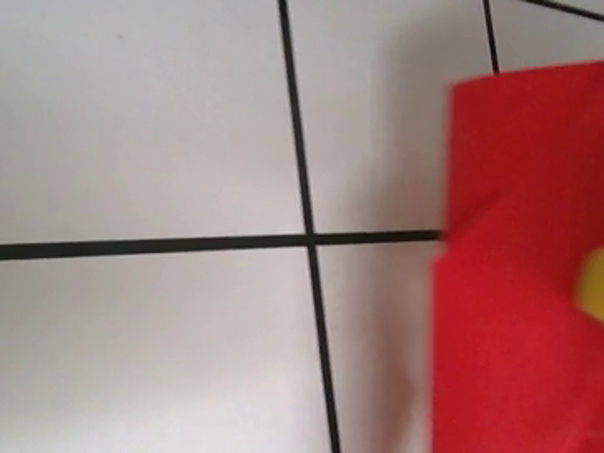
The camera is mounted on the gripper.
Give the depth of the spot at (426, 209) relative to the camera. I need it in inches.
9.3 in.
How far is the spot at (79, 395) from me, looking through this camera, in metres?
0.158 m.
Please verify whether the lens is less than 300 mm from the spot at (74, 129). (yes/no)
Yes.
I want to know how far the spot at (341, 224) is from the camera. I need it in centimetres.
21.3 cm.
